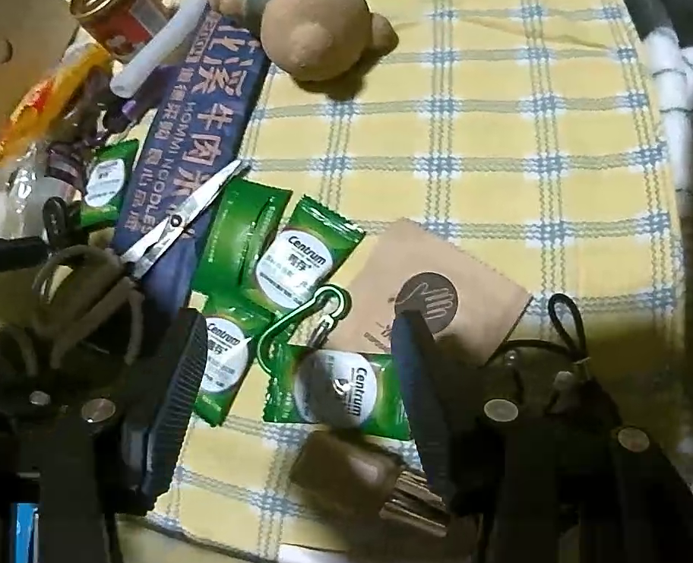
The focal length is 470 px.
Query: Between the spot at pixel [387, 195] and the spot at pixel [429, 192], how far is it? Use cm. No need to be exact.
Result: 2 centimeters or so.
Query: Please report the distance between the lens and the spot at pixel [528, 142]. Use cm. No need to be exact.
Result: Approximately 18 centimeters.
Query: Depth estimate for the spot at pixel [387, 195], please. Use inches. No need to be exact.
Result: 8 inches, roughly.
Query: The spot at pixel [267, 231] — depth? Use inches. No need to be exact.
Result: Approximately 8 inches.
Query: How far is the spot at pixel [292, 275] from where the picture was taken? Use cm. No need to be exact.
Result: Approximately 19 centimeters.
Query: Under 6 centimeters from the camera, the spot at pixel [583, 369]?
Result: No
